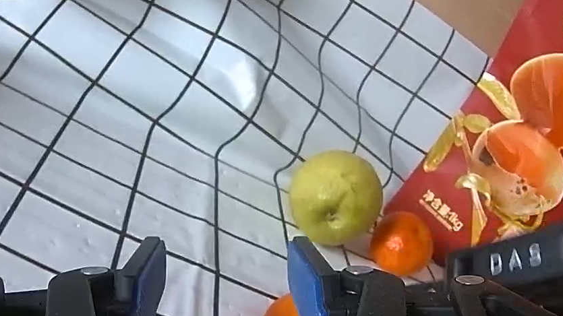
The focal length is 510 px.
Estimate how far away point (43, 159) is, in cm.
23.2
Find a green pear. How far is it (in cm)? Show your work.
Pixel: (336, 197)
Edge pixels: (293, 217), (376, 175)
Apparent size = sqrt((376 - 293)**2 + (217 - 175)**2) = 93 px
Physical size ~ 5.5 cm
Distance from the camera = focal length * physical size / apparent size = 510 * 5.5 / 93 = 30.2 cm
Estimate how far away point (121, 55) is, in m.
0.301
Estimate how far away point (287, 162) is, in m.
0.351
